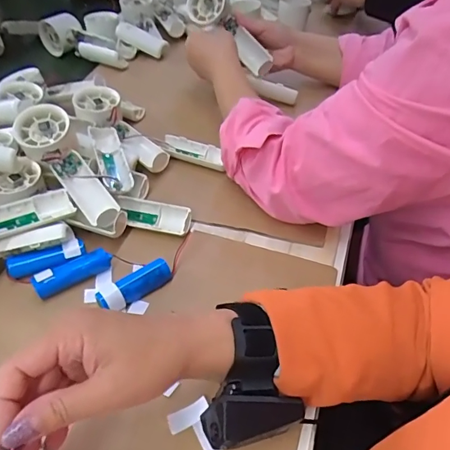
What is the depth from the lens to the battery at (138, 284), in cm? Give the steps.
Opposite edges: (97, 305), (171, 269)
Real span across the view: about 7.7 cm
Span in the image = sqrt((171 - 97)^2 + (305 - 269)^2) = 82 px
Focal length: about 440 px
Distance from the camera = focal length * real span / span in the image = 440 * 7.7 / 82 = 41.3 cm
